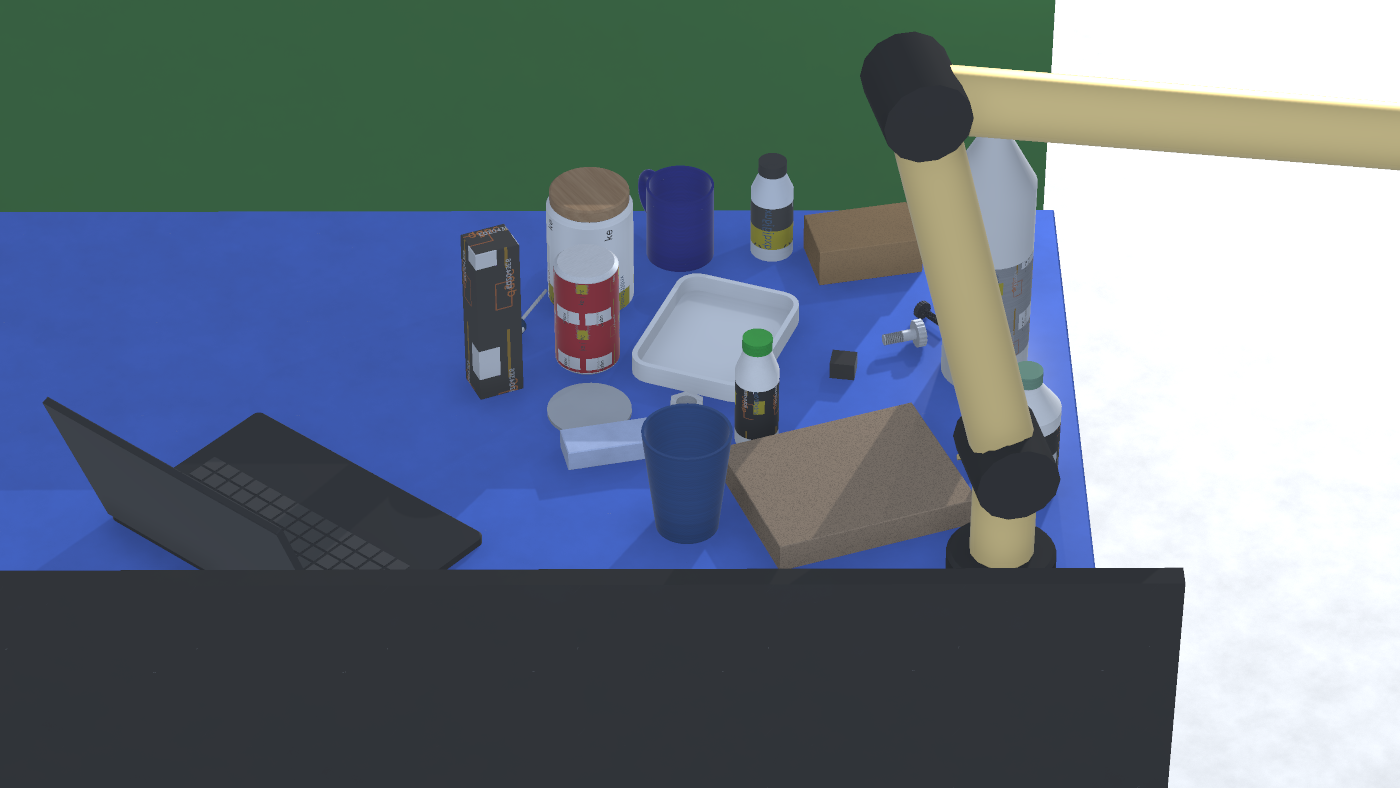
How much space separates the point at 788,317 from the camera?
14.990 feet

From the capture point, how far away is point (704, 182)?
466.6 cm

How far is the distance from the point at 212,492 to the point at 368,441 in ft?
1.252

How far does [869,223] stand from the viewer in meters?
4.664

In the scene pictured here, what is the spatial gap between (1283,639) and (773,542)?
1328 mm

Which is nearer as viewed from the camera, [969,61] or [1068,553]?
[1068,553]

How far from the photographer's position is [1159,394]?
5818 mm

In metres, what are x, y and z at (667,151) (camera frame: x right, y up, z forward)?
(-0.036, 0.271, 4.975)

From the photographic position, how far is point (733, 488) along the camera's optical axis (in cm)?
436.4

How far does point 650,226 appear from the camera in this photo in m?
4.654

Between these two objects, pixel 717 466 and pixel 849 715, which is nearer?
pixel 849 715

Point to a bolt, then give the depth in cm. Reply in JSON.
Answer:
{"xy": [908, 335], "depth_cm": 455.0}

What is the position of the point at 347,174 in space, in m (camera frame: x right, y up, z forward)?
(-0.396, 0.246, 4.992)

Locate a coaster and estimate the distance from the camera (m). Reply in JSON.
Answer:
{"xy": [588, 406], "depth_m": 4.479}

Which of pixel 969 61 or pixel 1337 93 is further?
pixel 1337 93

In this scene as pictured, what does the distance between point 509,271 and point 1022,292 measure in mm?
512

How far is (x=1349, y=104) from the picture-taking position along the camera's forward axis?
13.171ft

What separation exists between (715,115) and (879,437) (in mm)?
673

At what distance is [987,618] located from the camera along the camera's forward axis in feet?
11.889
